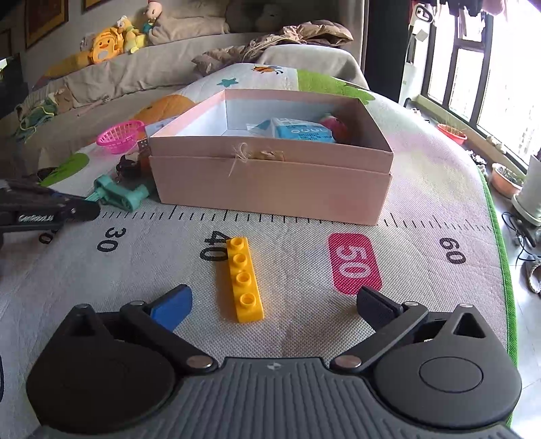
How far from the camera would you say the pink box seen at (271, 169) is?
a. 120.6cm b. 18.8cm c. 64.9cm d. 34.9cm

b

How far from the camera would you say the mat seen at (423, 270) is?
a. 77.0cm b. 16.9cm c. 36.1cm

b

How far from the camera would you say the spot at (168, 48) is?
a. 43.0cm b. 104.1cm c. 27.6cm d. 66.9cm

b

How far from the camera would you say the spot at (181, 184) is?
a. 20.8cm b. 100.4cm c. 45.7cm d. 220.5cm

a

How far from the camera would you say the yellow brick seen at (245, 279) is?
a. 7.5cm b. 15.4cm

b

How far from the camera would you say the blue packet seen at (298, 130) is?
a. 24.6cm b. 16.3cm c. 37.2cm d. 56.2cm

a

